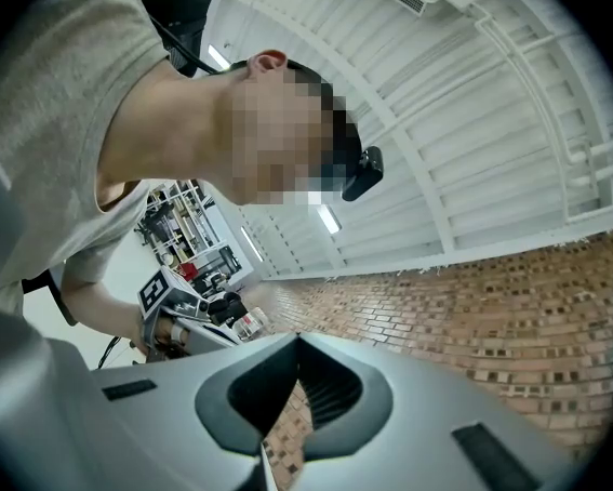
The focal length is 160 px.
Work out which of point x=247, y=321 and point x=197, y=309 is closer to the camera. Reply in plain English.
Answer:
Point x=197, y=309 is closer.
So how far away from us is point x=183, y=333 in this picture? Reply in plain English.
Answer:
0.15 meters, roughly.
Depth of point x=347, y=250 from the viewer? Reply in plain English.
Answer:
2.52 meters, roughly.
In terms of distance to the camera, which is greater: point x=203, y=323 or point x=423, y=199? Reply in plain English.
Answer:
That would be point x=423, y=199.
In this picture, how far from the camera is point x=334, y=279? Reply in plain English.
Answer:
Estimated at 2.30 meters.
Checking: how far is point x=197, y=309 from point x=183, y=333? Reply in plain English.
Answer:
Just about 0.06 meters.
